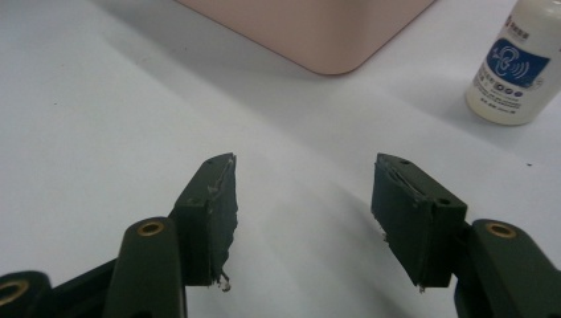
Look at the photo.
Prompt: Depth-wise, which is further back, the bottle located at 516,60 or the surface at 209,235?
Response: The bottle located at 516,60 is the farther one.

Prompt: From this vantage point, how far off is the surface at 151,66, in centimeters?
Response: Around 19.1 centimeters.

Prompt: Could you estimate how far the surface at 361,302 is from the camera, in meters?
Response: It's about 0.100 meters away.

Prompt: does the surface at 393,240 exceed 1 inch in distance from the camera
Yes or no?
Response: yes

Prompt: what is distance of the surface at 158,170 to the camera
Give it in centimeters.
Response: 14.3 centimeters or so.

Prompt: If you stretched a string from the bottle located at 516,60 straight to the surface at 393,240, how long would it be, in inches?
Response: Around 3.4 inches, point to point.

